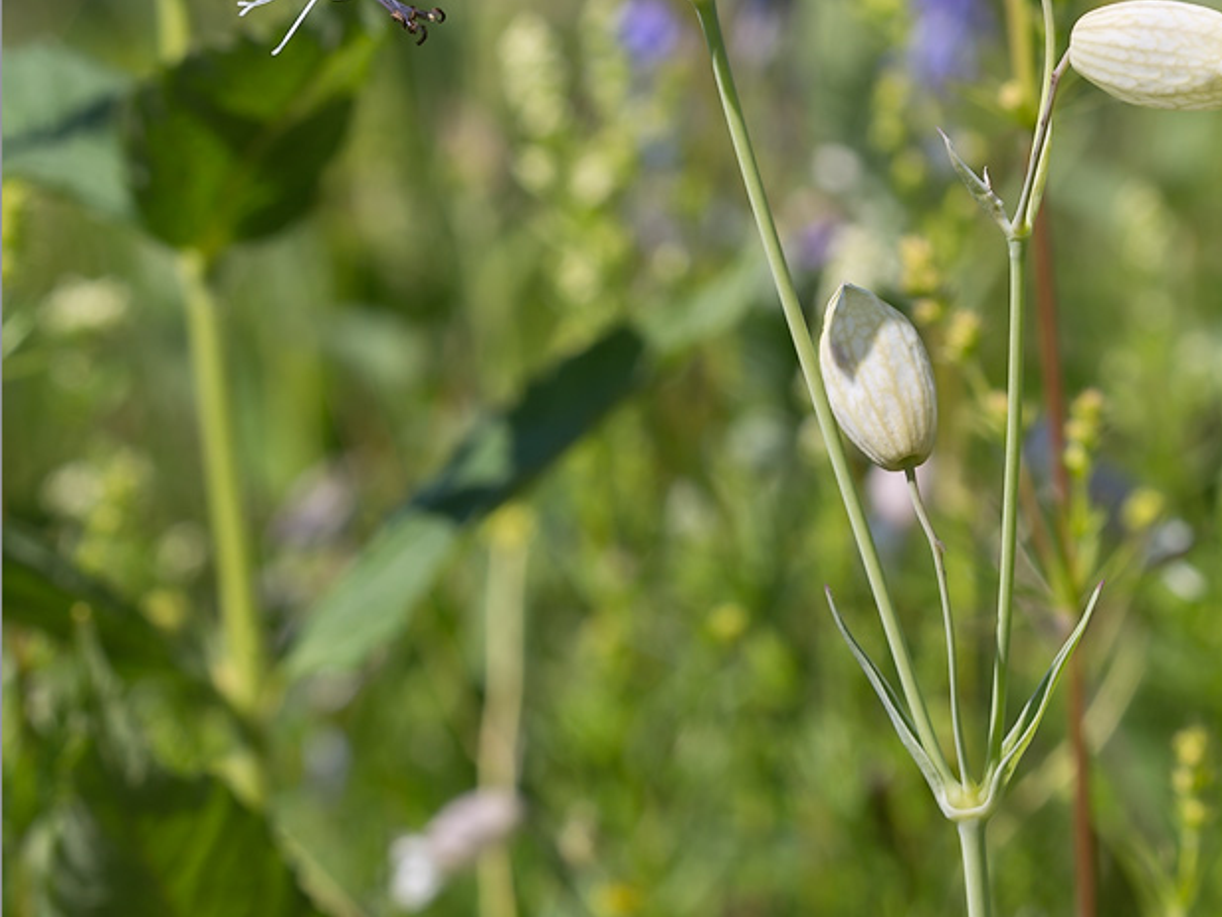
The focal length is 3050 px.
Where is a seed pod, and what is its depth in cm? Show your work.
Pixel: (878, 379)
Opposite edges: (844, 284), (910, 468)
Apparent size = √((910 − 844)² + (468 − 284)²) = 195 px
True size ≈ 1.6 cm
Depth = focal length × true size / apparent size = 3050 × 1.6 / 195 = 25.0 cm
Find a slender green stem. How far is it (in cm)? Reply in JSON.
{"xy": [814, 381], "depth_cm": 24.2}
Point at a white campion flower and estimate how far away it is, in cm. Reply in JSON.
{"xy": [1219, 70], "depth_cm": 24.8}
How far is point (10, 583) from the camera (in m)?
0.32
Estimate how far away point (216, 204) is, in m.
0.35
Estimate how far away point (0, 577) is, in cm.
31.9
